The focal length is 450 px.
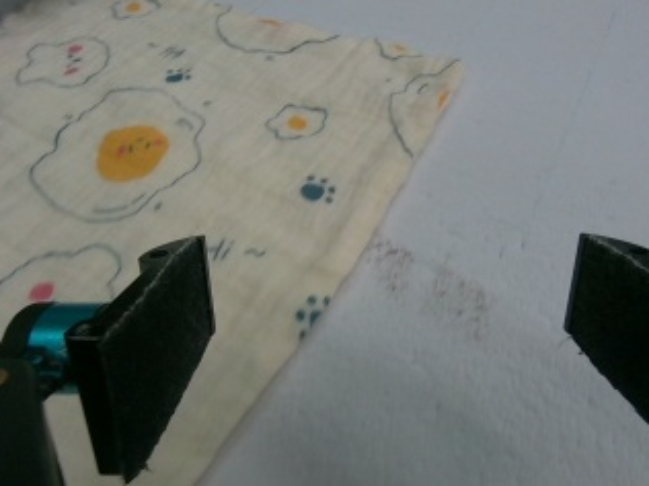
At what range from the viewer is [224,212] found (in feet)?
0.602

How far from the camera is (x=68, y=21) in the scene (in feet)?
0.961

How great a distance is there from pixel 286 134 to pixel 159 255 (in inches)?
5.20

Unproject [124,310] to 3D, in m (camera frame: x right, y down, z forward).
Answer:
(-0.031, 0.011, 0.071)

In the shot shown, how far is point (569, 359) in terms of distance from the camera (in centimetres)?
13.8

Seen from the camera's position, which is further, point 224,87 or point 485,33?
point 485,33

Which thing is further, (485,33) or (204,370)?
(485,33)

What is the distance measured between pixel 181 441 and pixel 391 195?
0.117 meters

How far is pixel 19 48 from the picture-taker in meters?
0.274

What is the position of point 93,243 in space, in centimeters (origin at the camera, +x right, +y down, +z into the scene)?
(-9.0, 0.0, 17.7)

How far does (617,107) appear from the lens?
0.699 feet

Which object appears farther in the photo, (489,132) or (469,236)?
(489,132)

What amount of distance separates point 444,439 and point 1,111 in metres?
0.259

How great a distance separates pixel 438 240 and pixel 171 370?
0.114 meters

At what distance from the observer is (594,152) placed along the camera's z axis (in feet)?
0.638

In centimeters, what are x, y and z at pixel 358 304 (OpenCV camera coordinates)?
(1.2, 2.1, 15.4)

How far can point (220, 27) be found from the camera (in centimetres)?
27.8

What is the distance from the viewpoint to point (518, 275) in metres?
0.157

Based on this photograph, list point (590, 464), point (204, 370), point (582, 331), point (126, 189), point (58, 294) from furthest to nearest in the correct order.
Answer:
point (126, 189) > point (58, 294) > point (204, 370) > point (590, 464) > point (582, 331)

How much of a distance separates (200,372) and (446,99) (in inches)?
6.78

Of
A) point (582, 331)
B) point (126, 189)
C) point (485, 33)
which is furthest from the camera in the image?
point (485, 33)

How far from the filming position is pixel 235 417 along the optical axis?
133 millimetres

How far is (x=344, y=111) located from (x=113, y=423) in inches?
7.26
